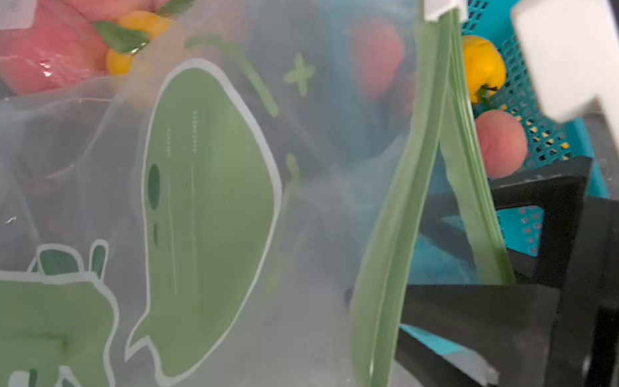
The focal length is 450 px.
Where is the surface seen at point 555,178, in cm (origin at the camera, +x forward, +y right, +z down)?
(15.9, 9.4, -0.5)

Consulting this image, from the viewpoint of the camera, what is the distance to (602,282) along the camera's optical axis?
115mm

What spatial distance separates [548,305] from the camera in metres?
0.114

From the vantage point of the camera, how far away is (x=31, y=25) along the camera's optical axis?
345mm

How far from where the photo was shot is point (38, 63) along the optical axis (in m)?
0.344

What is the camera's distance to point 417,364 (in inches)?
5.72

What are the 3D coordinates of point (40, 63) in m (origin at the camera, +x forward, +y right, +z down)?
(0.344, -0.181, -0.083)

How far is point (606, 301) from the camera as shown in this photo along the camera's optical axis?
0.361ft

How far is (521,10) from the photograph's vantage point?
93mm

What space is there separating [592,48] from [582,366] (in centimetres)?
7.1

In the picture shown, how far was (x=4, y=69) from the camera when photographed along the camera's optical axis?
1.143ft

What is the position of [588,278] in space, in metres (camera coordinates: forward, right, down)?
(0.117, 0.081, 0.023)

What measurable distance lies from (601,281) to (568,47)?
65mm

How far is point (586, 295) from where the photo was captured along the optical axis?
4.44 inches
